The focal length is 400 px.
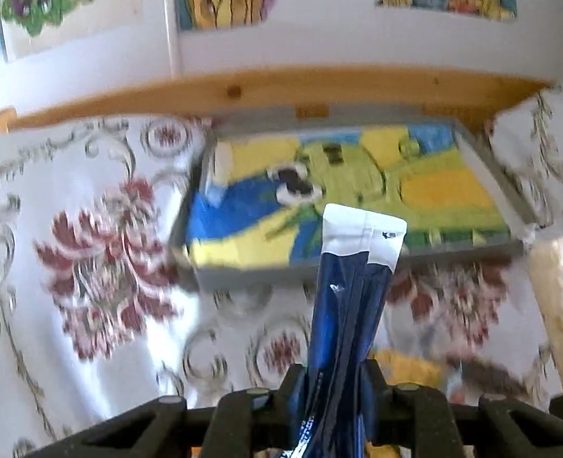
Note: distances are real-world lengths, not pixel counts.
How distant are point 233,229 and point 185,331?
122 mm

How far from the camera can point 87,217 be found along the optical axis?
0.39 metres

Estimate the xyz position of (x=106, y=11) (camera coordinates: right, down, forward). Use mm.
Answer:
(-276, -338, 509)

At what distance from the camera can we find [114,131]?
445 mm

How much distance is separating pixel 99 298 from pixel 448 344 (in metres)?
0.33

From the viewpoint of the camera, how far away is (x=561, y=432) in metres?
0.06

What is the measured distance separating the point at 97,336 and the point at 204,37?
44.0 cm

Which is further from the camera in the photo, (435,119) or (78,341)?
(435,119)

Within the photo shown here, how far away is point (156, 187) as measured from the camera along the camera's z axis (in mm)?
428

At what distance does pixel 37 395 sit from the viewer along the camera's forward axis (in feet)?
0.89

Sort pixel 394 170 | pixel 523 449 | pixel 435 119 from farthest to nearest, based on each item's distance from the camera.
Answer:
pixel 435 119
pixel 394 170
pixel 523 449

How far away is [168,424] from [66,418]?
0.839 feet

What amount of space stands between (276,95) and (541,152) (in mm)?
359

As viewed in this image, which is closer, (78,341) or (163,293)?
(78,341)

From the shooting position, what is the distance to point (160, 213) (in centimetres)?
41.3

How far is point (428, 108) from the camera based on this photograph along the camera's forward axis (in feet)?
1.79

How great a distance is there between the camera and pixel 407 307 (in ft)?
1.18

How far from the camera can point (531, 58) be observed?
55.2 centimetres

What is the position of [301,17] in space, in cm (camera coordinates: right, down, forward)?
(2.1, -31.5, 53.7)

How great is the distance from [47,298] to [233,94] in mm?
356

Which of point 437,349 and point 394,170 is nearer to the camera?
point 437,349

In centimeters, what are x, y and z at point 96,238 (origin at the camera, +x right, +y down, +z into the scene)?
(-19.3, 0.5, 38.7)

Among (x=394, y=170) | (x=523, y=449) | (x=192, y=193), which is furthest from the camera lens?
(x=394, y=170)
